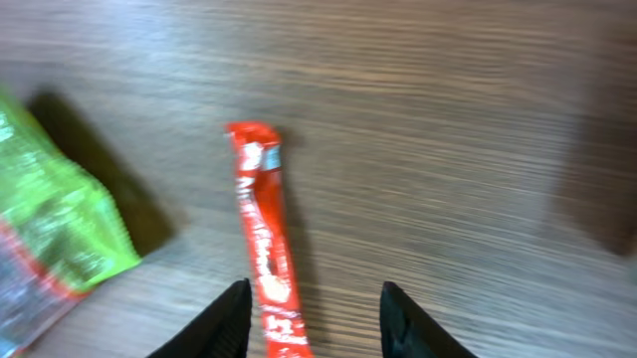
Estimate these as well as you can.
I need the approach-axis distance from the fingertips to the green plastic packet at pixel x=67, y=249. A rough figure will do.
0.09 m ahead.
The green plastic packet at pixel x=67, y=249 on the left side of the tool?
Yes.
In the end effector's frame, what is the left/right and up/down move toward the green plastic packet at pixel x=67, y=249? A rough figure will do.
Go 0.15 m left and 0.05 m down.
